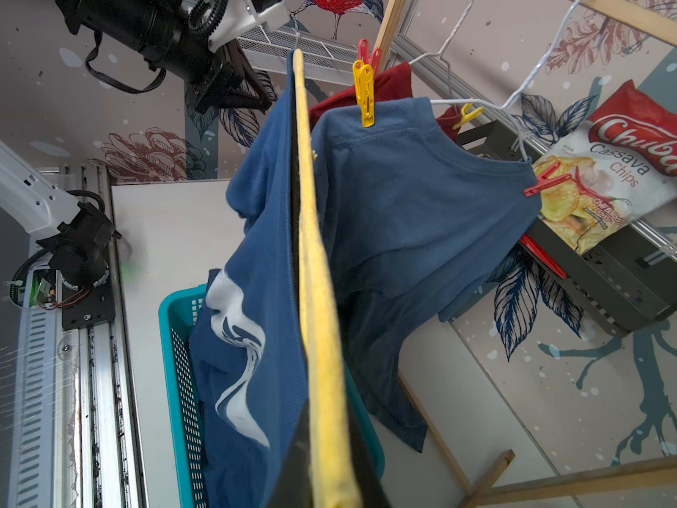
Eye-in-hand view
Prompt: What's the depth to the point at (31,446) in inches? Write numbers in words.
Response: Fifteen inches.

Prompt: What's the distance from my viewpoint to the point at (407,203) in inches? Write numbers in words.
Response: Sixteen inches.

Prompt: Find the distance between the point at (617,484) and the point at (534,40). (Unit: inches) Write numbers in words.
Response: Twenty-seven inches.

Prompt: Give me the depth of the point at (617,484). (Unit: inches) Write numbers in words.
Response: Fourteen inches.

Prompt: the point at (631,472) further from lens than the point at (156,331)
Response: No.

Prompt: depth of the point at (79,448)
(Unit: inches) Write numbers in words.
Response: Fifteen inches.

